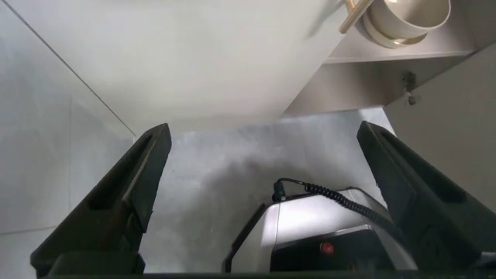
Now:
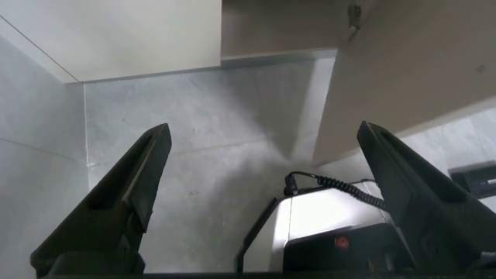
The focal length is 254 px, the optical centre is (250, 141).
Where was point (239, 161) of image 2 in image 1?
hidden
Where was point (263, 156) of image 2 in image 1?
hidden
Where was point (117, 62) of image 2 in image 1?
[177, 121]
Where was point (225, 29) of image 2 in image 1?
hidden
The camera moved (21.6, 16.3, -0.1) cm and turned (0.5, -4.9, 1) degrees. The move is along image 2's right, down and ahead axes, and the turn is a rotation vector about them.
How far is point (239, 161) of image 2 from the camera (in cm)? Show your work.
In image 1: hidden, so can't triangulate
Depth ≈ 82.1 cm
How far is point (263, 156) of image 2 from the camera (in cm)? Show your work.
In image 1: hidden, so can't triangulate
Depth ≈ 83.3 cm
